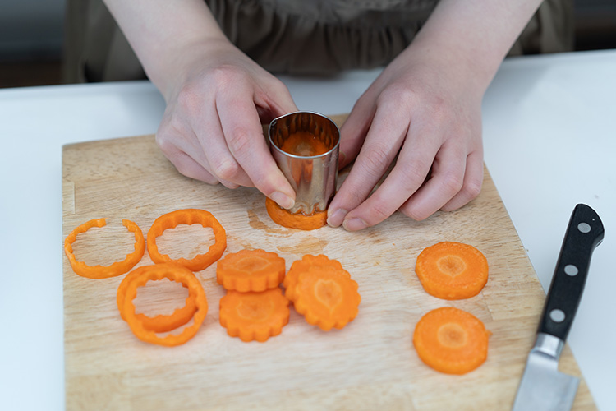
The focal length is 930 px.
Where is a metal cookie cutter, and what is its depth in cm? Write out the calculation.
Pixel: (306, 157)
Endpoints: (297, 112), (318, 211)
Span in pixels = sqrt((318 - 297)^2 + (211 - 112)^2) = 101 px
Actual span: about 5.4 cm
Distance = focal length * actual span / span in pixels = 930 * 5.4 / 101 = 49.7 cm
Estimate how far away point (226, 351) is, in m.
0.450
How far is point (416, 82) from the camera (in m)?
0.510
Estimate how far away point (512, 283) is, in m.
0.480
